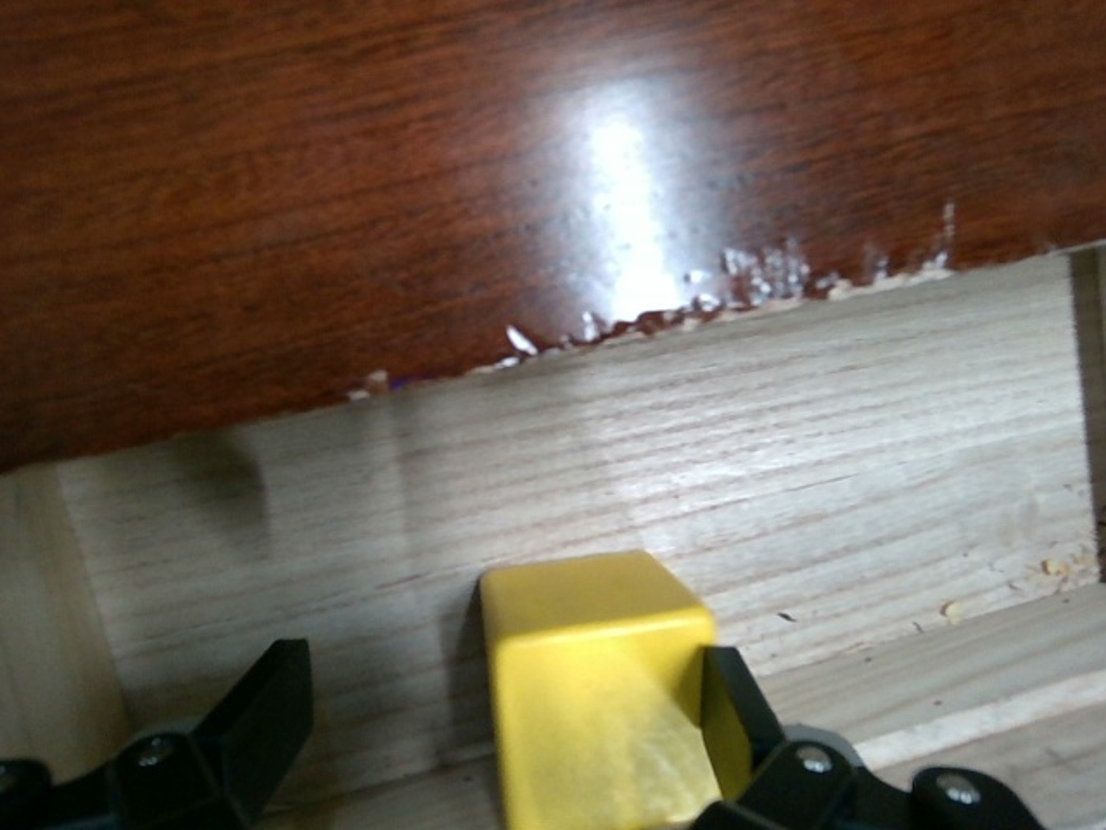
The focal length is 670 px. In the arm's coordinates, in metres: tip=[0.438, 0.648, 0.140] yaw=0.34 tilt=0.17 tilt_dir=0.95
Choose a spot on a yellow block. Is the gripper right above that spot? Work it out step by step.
Yellow block: pixel (597, 638)
Where the gripper would land: (513, 661)
Offset right in the image: about 0.015 m
Offset up in the image: about 0.015 m
Image right, in the arm's axes = (cos(yaw), sin(yaw)) = (cos(0.34), sin(0.34)) = (0.943, 0.333)
Image up, in the arm's axes = (-sin(yaw), cos(yaw)) = (-0.333, 0.943)
Move = offset right * image right + offset up * image up = 0.015 * (0.943, 0.333) + 0.015 * (-0.333, 0.943) = (0.009, 0.019) m
Target = tip + move = (0.438, 0.648) + (0.009, 0.019) = (0.447, 0.667) m
Length of the move = sqrt(0.009^2 + 0.019^2) = 0.021 m
Lined up (within 0.02 m)? 0.021 >= 0.02, so no
